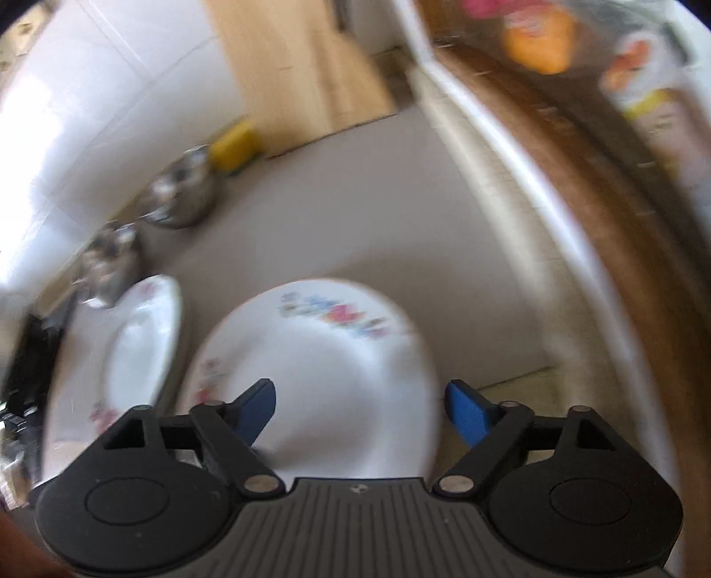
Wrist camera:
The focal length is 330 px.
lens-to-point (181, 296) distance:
25.3 centimetres
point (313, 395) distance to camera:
18.1 centimetres
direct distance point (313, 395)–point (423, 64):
30.4 centimetres
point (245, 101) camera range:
27.8 centimetres
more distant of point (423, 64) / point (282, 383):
Point (423, 64)
